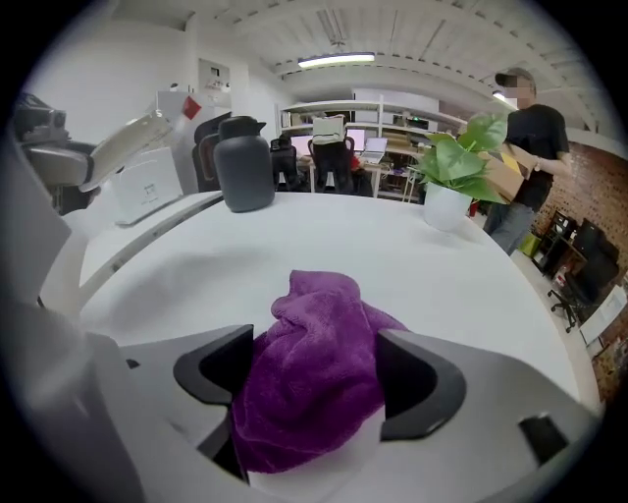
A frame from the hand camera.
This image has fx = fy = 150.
camera to the spot at [404, 182] longer than camera to the purple cloth seen at [312, 377]?
Yes.
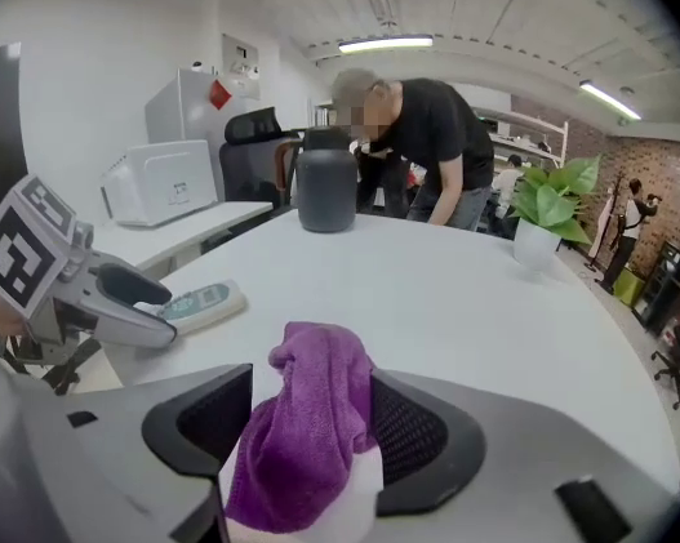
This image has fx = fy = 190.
camera to the spot at [450, 329] longer than camera to the spot at [158, 241]?
No.
